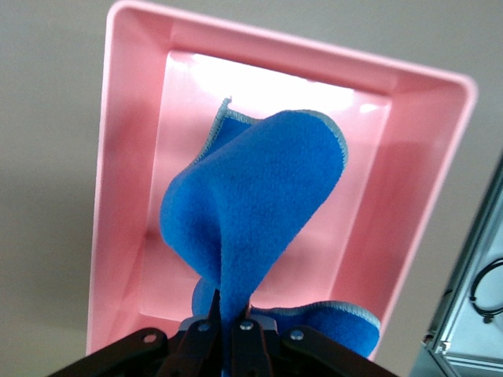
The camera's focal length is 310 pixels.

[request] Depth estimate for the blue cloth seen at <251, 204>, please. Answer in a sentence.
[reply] The blue cloth seen at <251, 204> lies at roughly 13.1 centimeters from the camera.
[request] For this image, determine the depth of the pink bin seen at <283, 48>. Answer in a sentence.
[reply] The camera sees the pink bin seen at <283, 48> at a depth of 21.2 centimeters.
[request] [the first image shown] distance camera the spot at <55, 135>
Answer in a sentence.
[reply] The estimated depth of the spot at <55, 135> from the camera is 30.5 centimeters.
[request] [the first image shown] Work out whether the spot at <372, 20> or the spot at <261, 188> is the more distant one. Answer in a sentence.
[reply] Of the spot at <372, 20> and the spot at <261, 188>, the more distant from the viewpoint is the spot at <372, 20>.
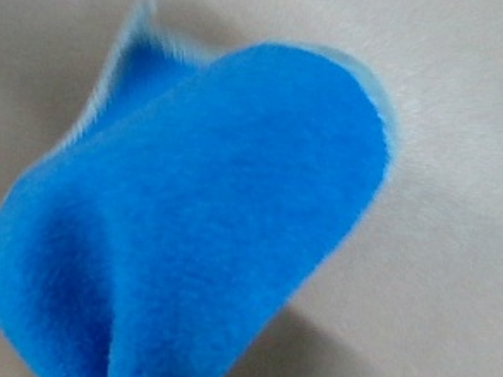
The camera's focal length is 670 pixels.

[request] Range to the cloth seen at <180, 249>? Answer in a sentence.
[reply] The depth at the cloth seen at <180, 249> is 13.7 centimeters.
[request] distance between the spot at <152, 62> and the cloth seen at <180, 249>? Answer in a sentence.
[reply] Measured point to point, the spot at <152, 62> and the cloth seen at <180, 249> are 12.5 centimeters apart.
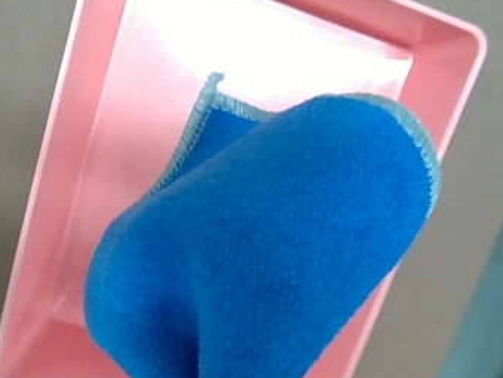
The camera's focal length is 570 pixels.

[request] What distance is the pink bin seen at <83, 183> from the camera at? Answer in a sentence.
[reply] The pink bin seen at <83, 183> appears at a camera distance of 45.8 centimeters.
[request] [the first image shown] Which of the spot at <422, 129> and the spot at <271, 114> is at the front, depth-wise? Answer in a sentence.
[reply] Checking the spot at <422, 129> against the spot at <271, 114>, the one with less depth is the spot at <422, 129>.
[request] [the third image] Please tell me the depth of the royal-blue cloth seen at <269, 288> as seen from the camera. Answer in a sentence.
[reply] The image puts the royal-blue cloth seen at <269, 288> at a depth of 13.2 centimeters.
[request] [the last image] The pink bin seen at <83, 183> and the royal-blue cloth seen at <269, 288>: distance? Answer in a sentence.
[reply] A string stretched from the pink bin seen at <83, 183> to the royal-blue cloth seen at <269, 288> would measure 35.5 centimeters.
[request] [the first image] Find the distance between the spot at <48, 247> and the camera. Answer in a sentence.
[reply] The image puts the spot at <48, 247> at a depth of 34.1 centimeters.
